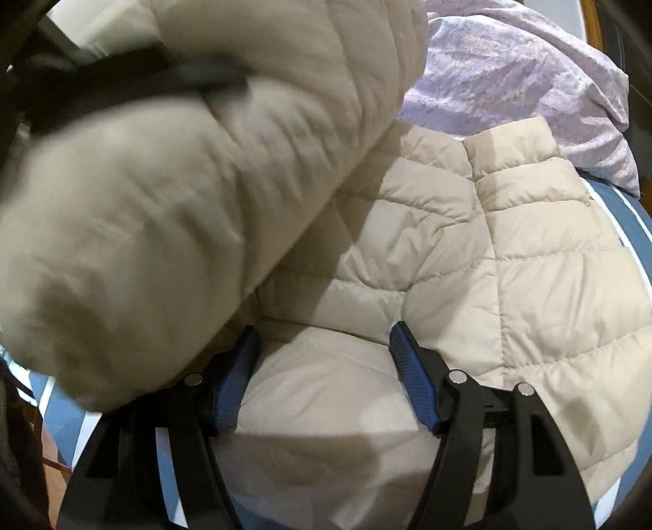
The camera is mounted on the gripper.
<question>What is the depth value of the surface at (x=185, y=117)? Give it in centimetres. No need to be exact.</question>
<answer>~5 cm</answer>
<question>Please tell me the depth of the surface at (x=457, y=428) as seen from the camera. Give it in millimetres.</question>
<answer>~50 mm</answer>
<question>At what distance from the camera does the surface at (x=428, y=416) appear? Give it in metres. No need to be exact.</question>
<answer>~0.06 m</answer>
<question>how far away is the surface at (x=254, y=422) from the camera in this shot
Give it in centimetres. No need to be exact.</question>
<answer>~7 cm</answer>
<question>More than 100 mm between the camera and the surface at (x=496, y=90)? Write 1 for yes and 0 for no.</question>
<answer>1</answer>
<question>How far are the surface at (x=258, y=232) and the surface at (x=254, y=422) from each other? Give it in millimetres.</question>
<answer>~64 mm</answer>
